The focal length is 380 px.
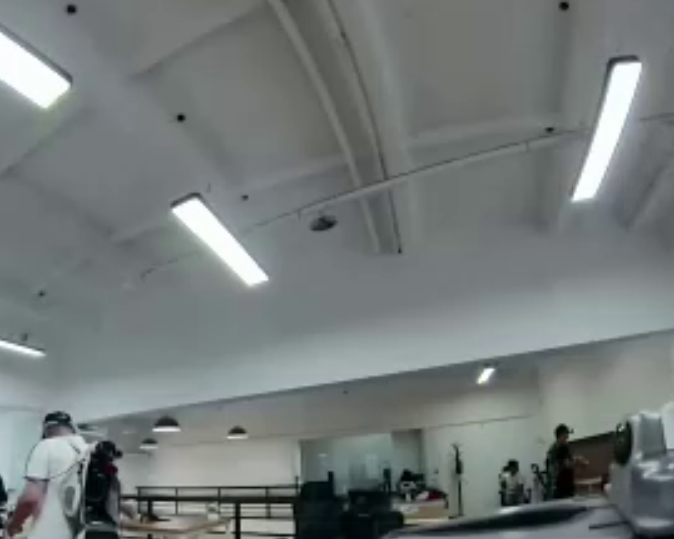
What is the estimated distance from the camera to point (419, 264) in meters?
4.56

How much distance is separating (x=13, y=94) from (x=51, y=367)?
4.64m

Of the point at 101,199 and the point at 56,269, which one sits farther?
the point at 56,269

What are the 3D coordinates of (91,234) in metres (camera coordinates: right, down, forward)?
(-2.453, -0.529, 3.533)

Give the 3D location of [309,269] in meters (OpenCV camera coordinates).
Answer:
(-0.317, -0.003, 4.750)

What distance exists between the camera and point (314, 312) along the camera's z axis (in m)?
4.49

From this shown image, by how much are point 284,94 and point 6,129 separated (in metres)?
2.07

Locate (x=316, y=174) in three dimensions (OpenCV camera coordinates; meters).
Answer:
(-0.151, -0.846, 3.672)

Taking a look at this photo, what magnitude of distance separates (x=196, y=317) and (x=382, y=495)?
3.24m

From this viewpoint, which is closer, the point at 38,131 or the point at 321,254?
the point at 38,131

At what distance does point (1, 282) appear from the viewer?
11.650ft

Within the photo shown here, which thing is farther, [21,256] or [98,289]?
[98,289]

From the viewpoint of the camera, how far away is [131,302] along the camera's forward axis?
4883 mm

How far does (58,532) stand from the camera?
103.8 centimetres

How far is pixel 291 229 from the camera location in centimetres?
426.3

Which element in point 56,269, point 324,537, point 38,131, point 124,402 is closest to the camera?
point 38,131

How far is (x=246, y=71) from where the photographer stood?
2.66 m

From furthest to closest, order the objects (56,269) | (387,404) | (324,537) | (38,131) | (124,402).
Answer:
(387,404) > (124,402) > (56,269) > (324,537) > (38,131)

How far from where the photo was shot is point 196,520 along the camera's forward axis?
3063mm

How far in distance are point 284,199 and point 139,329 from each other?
2796mm

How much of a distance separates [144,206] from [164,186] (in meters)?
0.34

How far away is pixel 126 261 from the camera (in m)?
4.10

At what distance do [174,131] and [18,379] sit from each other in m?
4.42
